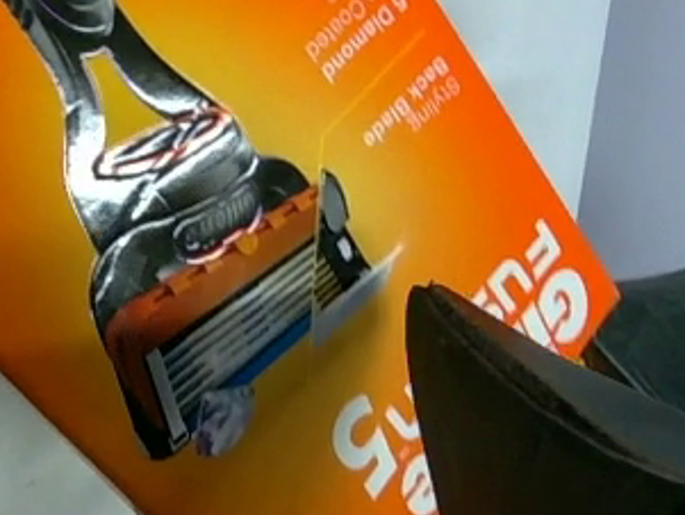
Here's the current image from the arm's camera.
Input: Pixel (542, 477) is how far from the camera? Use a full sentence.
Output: Pixel (542, 477) appears at a camera distance of 96 mm.
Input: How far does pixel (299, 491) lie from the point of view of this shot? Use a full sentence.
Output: The distance from the camera to pixel (299, 491) comes out to 153 mm.
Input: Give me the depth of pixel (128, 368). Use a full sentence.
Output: Measured from the camera, pixel (128, 368) is 132 mm away.
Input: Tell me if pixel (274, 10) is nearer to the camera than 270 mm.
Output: Yes
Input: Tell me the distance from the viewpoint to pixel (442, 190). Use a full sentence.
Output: In this image, the depth of pixel (442, 190) is roughly 163 mm.
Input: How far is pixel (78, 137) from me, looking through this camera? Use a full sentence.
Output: Measured from the camera, pixel (78, 137) is 125 mm away.
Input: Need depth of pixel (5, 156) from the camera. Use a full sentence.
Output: From where the picture was taken, pixel (5, 156) is about 120 mm away.
